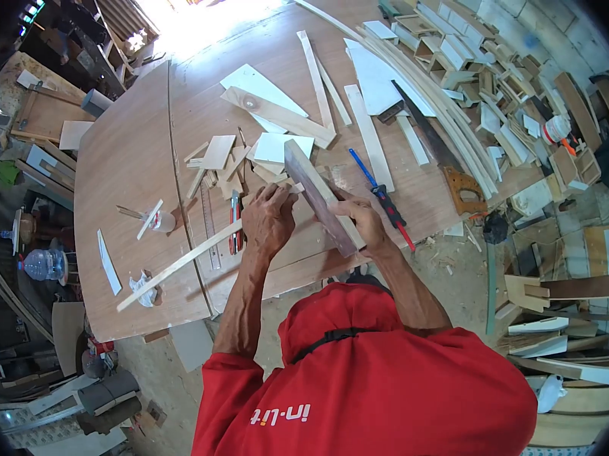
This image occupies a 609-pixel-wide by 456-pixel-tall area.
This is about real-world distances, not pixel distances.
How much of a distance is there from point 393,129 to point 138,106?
43.50 inches

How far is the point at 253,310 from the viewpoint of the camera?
0.367 metres

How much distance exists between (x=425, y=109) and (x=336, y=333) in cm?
65.0

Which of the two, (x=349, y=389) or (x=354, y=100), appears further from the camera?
(x=354, y=100)

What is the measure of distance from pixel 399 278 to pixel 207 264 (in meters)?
0.509

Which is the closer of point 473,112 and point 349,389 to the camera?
point 349,389

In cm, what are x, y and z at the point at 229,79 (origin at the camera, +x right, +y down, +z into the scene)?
(-26.6, -53.8, 68.7)

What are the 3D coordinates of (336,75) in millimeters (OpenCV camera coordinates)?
(106, -500, 645)

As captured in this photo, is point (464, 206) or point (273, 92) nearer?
point (464, 206)

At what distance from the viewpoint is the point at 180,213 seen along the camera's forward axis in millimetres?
660

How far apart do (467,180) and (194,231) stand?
81.0 cm

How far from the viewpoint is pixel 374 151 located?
592mm

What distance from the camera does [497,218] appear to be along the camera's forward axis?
45.38 inches

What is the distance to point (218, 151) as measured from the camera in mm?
655

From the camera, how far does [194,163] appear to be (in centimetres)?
66.1

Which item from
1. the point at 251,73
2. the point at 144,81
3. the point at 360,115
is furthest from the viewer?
the point at 144,81

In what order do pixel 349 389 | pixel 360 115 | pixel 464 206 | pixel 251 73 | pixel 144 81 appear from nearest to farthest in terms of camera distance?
pixel 349 389
pixel 464 206
pixel 360 115
pixel 251 73
pixel 144 81

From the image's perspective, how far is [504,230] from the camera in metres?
1.162

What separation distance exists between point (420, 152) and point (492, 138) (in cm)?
29.5

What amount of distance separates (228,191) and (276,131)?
0.712 feet

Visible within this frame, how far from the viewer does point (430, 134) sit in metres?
0.563

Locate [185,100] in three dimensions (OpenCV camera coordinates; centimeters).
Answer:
(-46.5, -50.9, 73.8)

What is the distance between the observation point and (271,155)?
0.623 m
